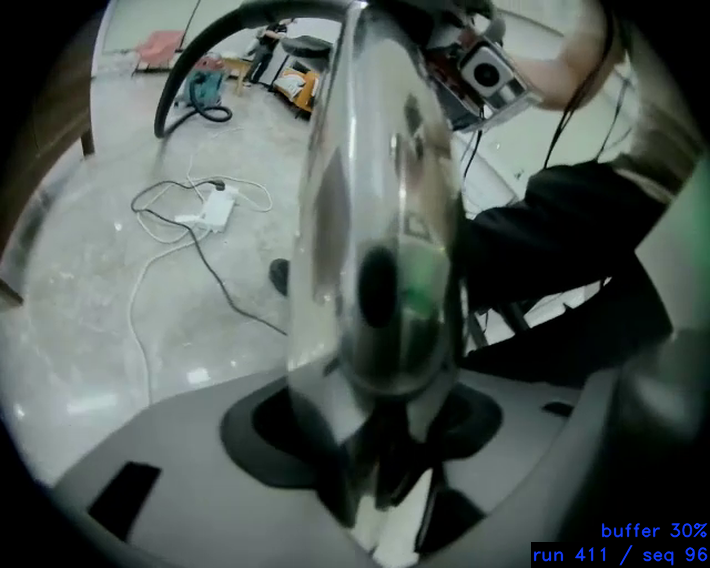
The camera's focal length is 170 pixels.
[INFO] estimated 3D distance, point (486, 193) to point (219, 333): 124.9 cm
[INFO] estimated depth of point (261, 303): 42.7 cm
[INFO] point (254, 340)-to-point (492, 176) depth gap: 28.8 cm
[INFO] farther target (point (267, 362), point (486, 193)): point (486, 193)
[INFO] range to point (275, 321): 43.0 cm
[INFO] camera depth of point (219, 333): 32.5 cm
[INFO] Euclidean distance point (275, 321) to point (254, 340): 7.7 cm
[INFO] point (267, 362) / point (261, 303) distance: 16.0 cm
